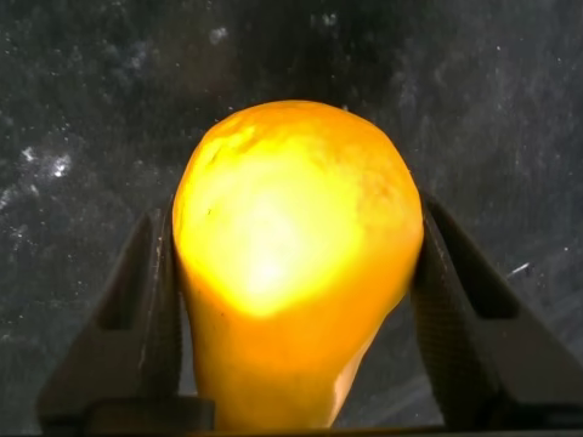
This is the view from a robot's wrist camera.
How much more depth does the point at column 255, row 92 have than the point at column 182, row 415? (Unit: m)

0.065m

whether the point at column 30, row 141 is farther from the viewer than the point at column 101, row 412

Yes

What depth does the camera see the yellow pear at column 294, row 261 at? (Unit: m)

0.082m

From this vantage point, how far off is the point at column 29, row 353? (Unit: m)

0.149m

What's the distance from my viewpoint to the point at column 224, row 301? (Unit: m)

0.087m

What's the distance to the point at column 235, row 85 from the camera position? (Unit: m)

0.129m

